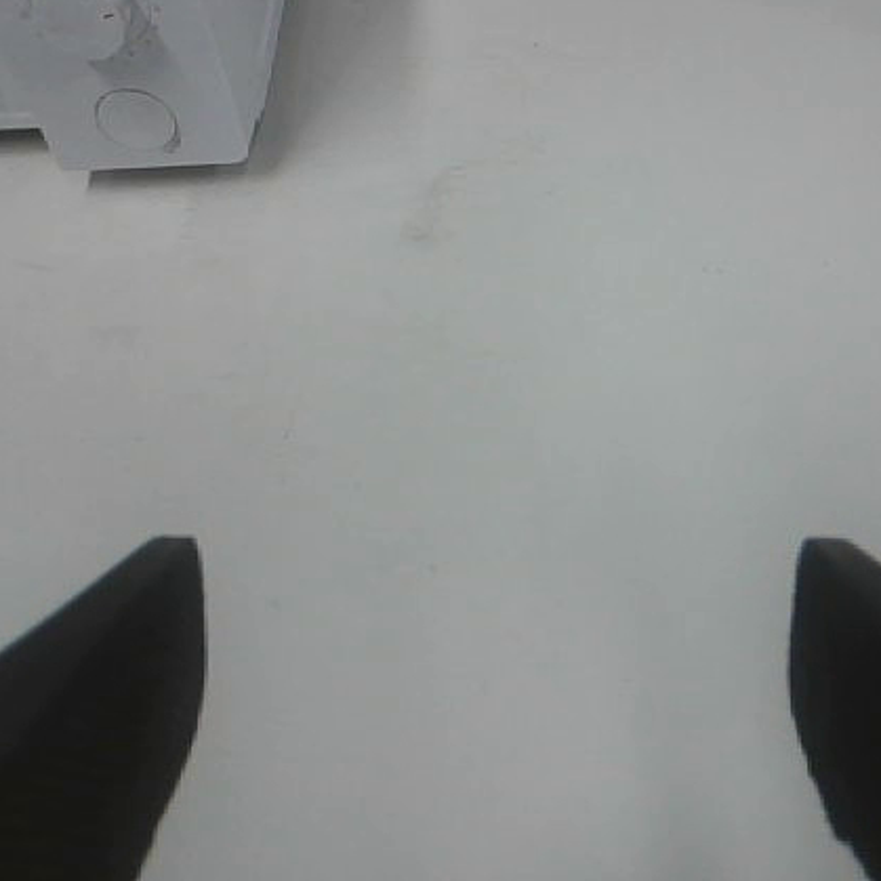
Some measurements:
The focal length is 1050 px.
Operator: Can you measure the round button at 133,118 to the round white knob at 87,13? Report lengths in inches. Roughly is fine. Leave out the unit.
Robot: 3
